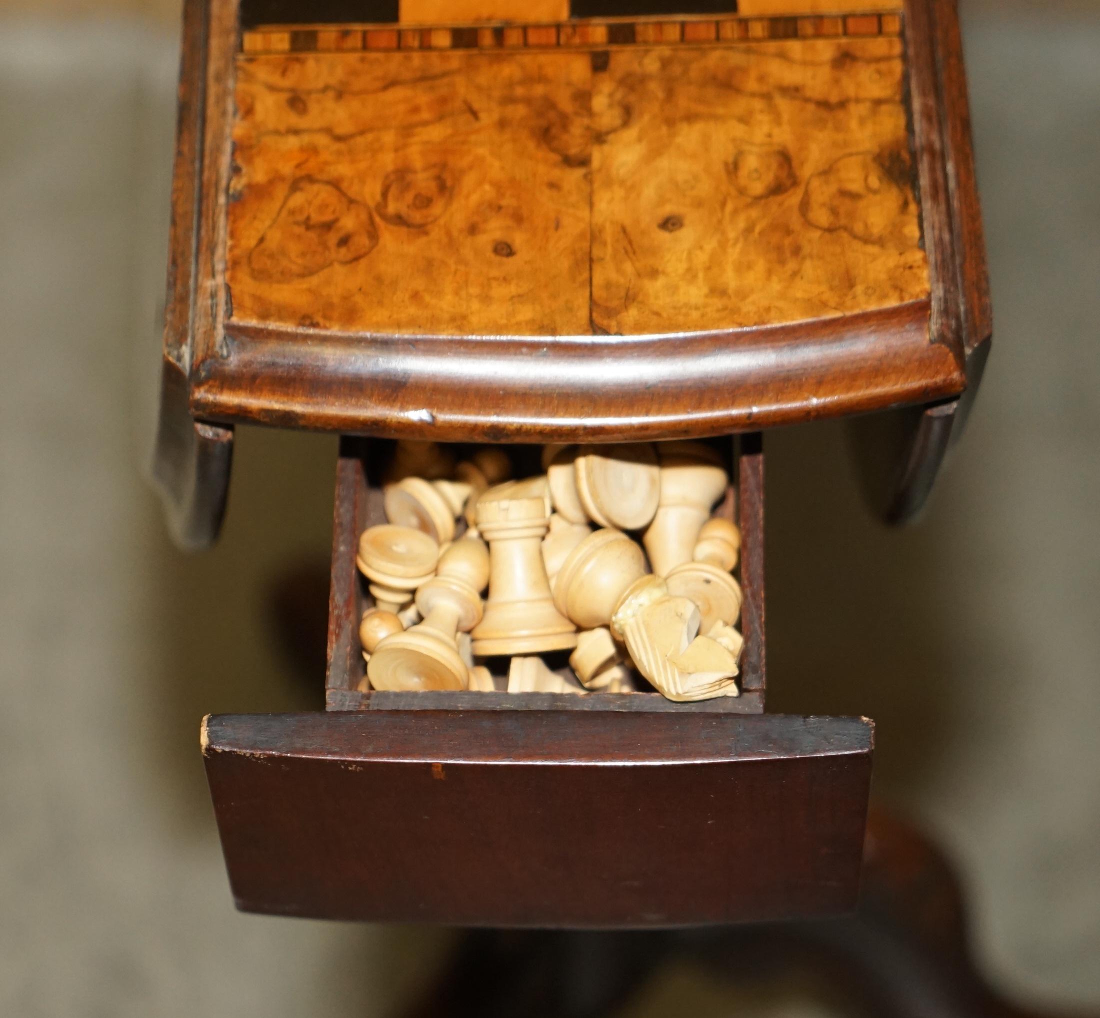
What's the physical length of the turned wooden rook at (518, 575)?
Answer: 48 millimetres.
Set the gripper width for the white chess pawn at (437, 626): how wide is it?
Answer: 21 millimetres.
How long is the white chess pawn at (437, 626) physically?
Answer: 46 millimetres.
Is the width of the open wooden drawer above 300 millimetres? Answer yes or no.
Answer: No.
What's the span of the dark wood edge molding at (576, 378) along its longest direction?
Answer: 200 millimetres.
